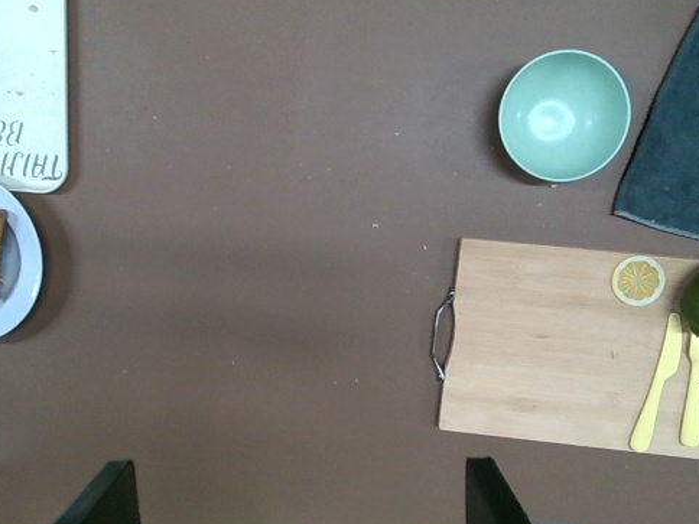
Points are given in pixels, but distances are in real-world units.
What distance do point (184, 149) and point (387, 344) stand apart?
1.111 feet

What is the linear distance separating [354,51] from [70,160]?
36.9 centimetres

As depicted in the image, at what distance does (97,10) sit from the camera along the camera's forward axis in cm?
64.6

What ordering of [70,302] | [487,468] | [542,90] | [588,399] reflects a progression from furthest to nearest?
[70,302]
[588,399]
[542,90]
[487,468]

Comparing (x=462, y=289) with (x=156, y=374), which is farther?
(x=156, y=374)

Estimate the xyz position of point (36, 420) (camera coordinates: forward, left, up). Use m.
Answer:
(0.733, 0.418, -0.212)

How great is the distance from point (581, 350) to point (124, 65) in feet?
2.07

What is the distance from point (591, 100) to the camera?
1.975 ft

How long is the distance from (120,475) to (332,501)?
63.6 cm

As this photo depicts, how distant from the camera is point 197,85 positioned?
25.61 inches

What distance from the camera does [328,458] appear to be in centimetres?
70.9

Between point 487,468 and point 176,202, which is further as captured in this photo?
point 176,202

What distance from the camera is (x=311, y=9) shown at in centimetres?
62.8

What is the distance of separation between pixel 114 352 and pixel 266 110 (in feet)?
1.19

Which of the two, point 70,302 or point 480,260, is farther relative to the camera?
point 70,302

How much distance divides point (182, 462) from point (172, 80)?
0.48 metres

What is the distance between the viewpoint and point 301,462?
71.3 cm

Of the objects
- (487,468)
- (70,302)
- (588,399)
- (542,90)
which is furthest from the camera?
(70,302)

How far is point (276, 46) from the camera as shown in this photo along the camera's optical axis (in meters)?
0.64

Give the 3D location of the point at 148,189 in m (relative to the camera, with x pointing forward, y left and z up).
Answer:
(0.674, 0.245, 0.088)

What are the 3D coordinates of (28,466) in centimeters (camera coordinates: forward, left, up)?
(74.4, 43.7, -27.9)

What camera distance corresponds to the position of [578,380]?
0.66 meters

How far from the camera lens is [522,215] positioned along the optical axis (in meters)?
0.65
